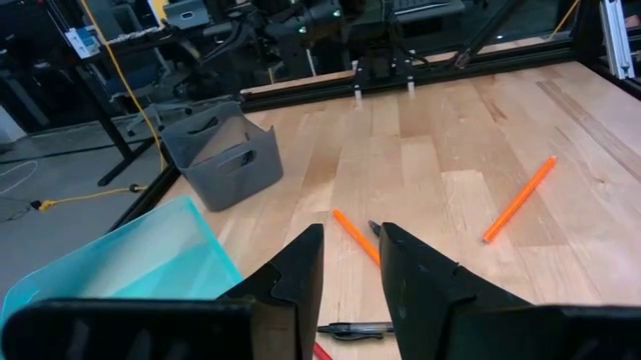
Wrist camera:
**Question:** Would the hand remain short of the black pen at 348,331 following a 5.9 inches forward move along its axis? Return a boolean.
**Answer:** false

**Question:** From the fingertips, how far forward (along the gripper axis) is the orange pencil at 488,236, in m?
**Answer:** Around 0.183 meters to go.

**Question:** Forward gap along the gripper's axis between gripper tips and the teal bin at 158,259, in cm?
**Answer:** About 24.4 centimeters along the axis.

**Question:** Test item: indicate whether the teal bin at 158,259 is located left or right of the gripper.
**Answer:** I'm going with left.

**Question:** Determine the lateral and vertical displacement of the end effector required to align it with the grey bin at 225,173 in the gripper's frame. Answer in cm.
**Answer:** To center the grey bin at 225,173 on the tool axis, the gripper moves 14.1 centimeters to the left and 7.9 centimeters down.

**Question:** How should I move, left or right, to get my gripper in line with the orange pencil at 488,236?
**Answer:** Hmm, right.

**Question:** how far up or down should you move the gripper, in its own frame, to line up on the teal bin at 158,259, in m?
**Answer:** The gripper's vertical error to the teal bin at 158,259, expressed in its own frame, is 0.168 meters down.

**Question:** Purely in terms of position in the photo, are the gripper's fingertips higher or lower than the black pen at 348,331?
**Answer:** The gripper's fingertips are higher in the photo.

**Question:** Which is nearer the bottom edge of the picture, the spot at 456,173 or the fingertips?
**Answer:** The fingertips are closer to the bottom edge than the spot at 456,173.

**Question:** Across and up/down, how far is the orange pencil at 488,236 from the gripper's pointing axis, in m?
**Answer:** It's 0.150 meters to the right and 0.101 meters down in the gripper's frame.

